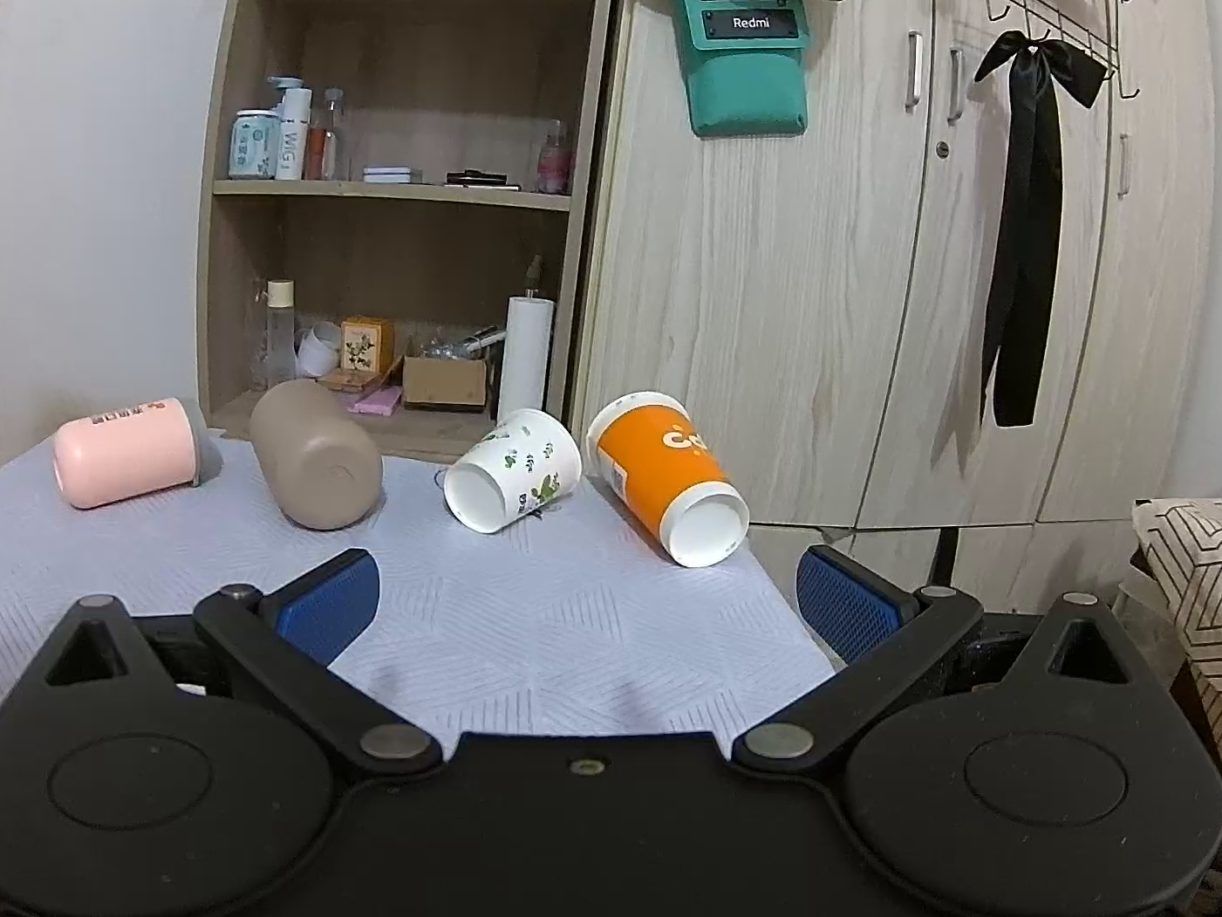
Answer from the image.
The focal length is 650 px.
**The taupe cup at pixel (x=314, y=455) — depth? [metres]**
Depth: 0.367 metres.

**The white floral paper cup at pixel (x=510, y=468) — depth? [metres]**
Depth: 0.417 metres.

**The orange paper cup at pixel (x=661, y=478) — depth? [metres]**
Depth: 0.429 metres.

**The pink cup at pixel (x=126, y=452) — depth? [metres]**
Depth: 0.352 metres.

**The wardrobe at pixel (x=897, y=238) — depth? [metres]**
Depth: 0.700 metres.

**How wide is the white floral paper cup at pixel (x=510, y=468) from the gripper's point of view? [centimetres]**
Close to 6.2 centimetres.

